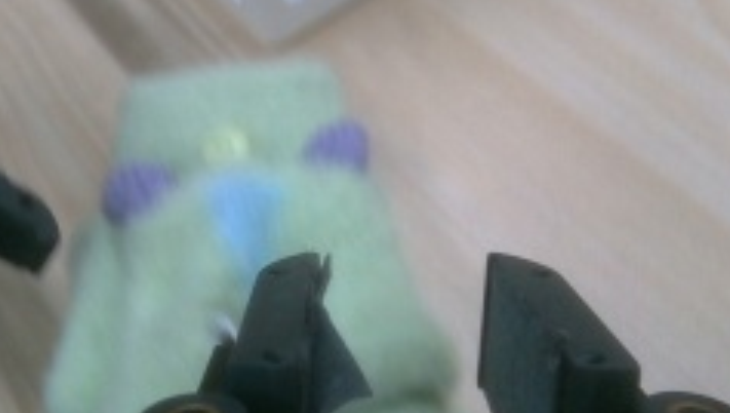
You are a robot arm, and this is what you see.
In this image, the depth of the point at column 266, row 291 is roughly 3.5 inches.
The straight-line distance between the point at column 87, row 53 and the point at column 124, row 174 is 5.0 inches.
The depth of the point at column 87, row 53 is 9.5 inches.
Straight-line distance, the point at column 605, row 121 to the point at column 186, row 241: 5.1 inches.
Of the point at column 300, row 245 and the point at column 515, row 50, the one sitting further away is the point at column 515, row 50.
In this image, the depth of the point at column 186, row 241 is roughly 4.7 inches.
